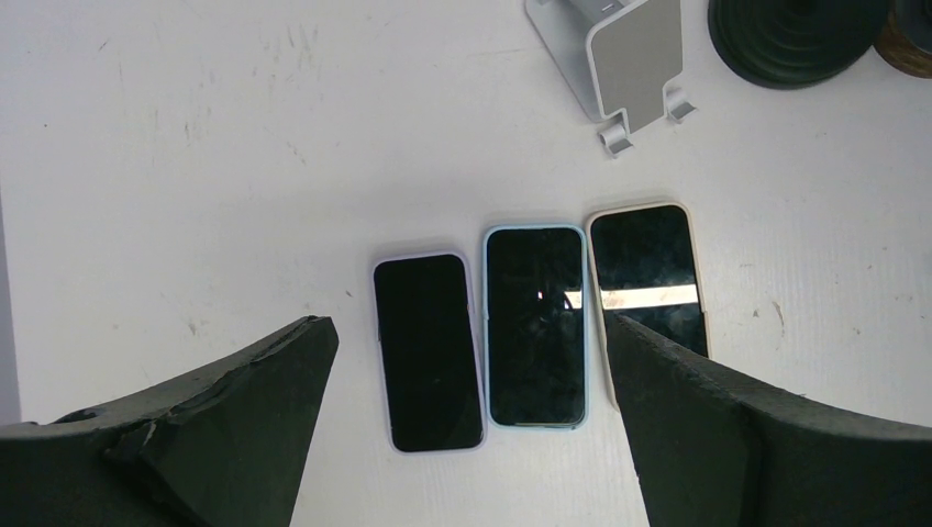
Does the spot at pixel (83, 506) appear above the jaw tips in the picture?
No.
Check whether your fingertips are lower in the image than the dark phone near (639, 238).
Yes.
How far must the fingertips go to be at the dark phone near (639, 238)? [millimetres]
Close to 236 millimetres.
